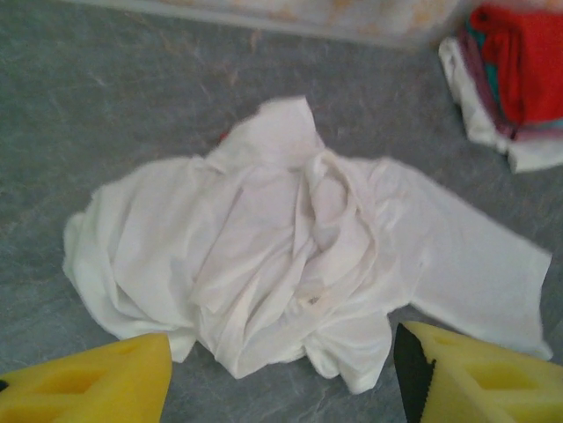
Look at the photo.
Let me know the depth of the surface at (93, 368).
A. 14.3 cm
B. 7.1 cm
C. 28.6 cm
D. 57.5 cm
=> B
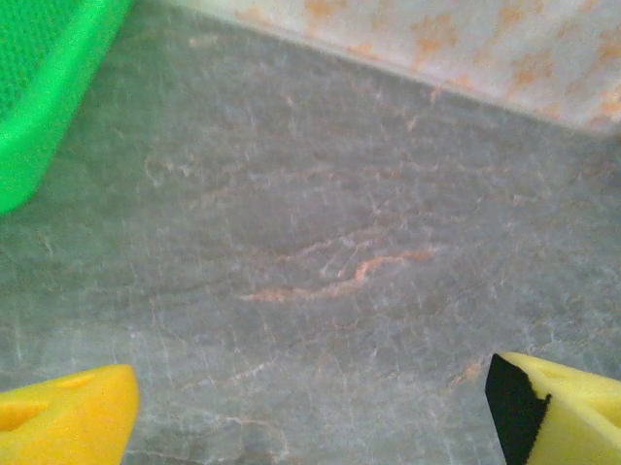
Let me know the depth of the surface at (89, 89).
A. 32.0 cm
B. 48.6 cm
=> A
